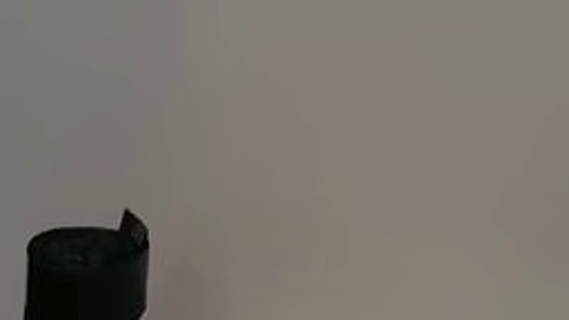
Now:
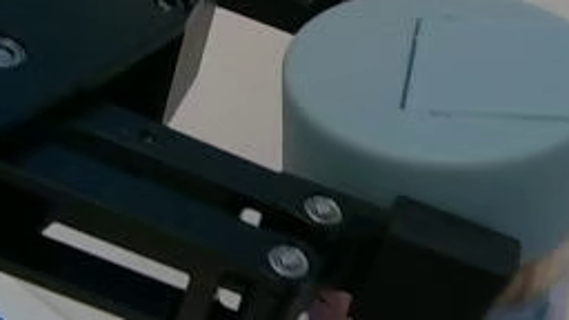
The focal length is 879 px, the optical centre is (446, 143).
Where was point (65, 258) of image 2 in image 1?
on the gripper
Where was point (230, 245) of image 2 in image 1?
on the gripper
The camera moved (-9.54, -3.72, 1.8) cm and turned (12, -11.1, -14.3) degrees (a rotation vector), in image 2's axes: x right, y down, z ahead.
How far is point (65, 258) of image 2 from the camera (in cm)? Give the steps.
Same point in image 1: it moves with the camera, so can't triangulate
Estimated depth ≈ 12.1 cm
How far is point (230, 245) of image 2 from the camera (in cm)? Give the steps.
Same point in image 1: it moves with the camera, so can't triangulate
Estimated depth ≈ 11.3 cm
